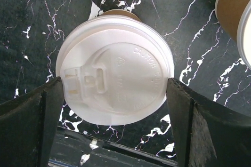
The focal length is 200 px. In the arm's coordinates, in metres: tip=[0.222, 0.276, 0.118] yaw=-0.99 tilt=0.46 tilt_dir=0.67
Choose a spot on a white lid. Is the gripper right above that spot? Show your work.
White lid: at (114, 77)
Spot straight below the gripper: (115, 81)
Offset right in the picture ≈ 0.000 m
Offset up in the picture ≈ 0.007 m
Picture right, in the arm's axes = (cos(yaw), sin(yaw)) = (cos(-0.99), sin(-0.99)) = (0.549, -0.836)
Picture up, in the arm's axes = (-sin(yaw), cos(yaw)) = (0.836, 0.549)
Move = offset right × picture right + offset up × picture up = 0.000 × (0.549, -0.836) + 0.007 × (0.836, 0.549) = (0.006, 0.004) m
Goal = tip + move = (0.222, 0.276) + (0.006, 0.004) = (0.228, 0.280) m
Distance to move = √(0.006² + 0.004²) = 0.007 m
Lined up (within 0.02 m)? 0.007 < 0.02, so yes
